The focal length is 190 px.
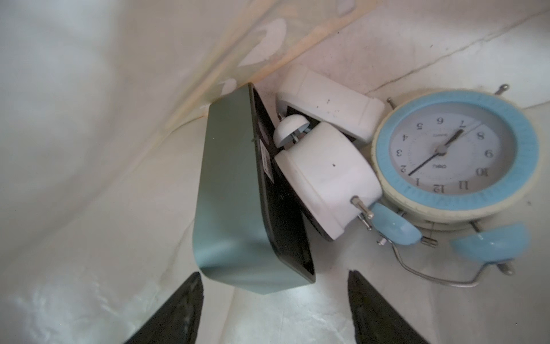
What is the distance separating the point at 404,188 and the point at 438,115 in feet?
0.184

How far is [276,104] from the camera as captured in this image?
17.3 centimetres

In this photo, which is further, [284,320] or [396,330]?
[284,320]

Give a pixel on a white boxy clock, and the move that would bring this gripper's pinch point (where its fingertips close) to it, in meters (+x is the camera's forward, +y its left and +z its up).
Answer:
[327,101], offset (0.058, -0.043, 0.103)

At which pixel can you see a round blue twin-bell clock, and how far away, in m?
(452, 149), 0.123 m

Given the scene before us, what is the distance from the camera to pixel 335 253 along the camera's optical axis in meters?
0.163

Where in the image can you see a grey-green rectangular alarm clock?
[232, 190]

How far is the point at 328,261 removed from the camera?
6.37 inches

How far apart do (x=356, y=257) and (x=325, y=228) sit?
5.1 cm

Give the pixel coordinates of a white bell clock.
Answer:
(324, 175)

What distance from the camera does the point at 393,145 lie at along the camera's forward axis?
135 millimetres

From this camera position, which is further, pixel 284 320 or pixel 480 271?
pixel 284 320

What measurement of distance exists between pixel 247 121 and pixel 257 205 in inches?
2.41

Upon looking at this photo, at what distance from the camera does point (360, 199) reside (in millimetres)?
125

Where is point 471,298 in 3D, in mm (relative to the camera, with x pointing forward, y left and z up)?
(115, -119, -70)

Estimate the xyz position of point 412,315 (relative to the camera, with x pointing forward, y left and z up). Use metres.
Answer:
(0.121, -0.088, -0.084)

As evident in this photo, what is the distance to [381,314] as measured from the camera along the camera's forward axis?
67mm

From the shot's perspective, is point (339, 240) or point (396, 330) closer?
point (396, 330)

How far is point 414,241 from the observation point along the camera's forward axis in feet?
0.382

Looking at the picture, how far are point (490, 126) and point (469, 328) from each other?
11.0 centimetres

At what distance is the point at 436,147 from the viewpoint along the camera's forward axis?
0.417 feet
